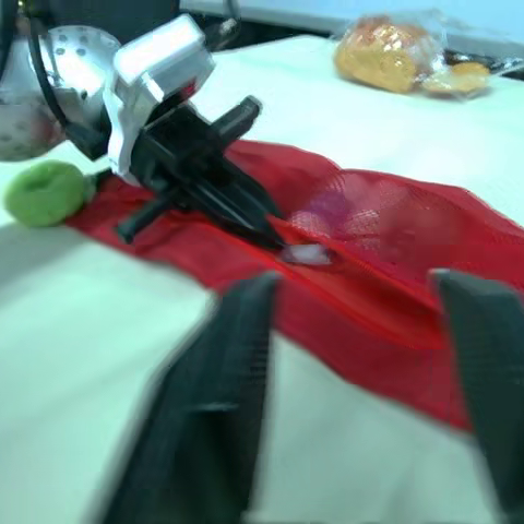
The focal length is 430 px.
- Width of the fuzzy green ball please.
- About 5.5 centimetres.
- The fuzzy green ball — depth?
- About 29.7 centimetres.
